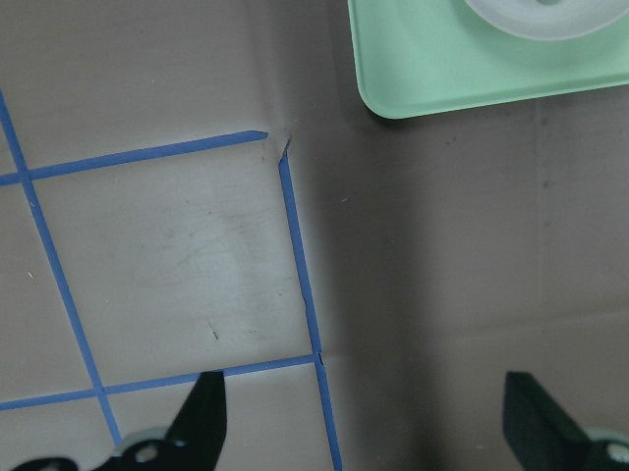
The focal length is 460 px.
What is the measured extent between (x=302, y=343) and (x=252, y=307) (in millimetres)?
67

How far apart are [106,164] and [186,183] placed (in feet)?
0.242

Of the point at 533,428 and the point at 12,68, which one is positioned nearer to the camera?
the point at 533,428

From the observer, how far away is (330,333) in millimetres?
483

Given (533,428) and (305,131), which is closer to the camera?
(533,428)

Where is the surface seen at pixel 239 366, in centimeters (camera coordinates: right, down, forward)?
(-8.9, 14.1, 49.2)

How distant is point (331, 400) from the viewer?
50.8 cm

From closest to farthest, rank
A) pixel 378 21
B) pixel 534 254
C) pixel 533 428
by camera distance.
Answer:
pixel 533 428
pixel 378 21
pixel 534 254

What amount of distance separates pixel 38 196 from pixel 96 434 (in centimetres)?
27.3

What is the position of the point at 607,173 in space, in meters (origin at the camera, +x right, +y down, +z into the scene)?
(0.275, -0.060, 0.441)

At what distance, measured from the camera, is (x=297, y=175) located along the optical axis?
432 mm

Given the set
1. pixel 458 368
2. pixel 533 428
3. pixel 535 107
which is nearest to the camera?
pixel 533 428

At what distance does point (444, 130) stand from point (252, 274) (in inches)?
9.08

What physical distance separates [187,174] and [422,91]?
0.228 m

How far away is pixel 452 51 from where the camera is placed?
1.321ft

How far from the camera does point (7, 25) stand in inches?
15.18

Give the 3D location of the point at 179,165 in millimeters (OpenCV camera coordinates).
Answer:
(-133, -65, 426)

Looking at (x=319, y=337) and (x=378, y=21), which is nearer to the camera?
(x=378, y=21)

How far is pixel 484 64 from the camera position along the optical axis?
1.335 feet

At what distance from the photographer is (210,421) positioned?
0.367ft

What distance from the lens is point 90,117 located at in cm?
41.1

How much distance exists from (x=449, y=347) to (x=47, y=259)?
419 millimetres

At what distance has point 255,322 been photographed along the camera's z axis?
47.6 centimetres
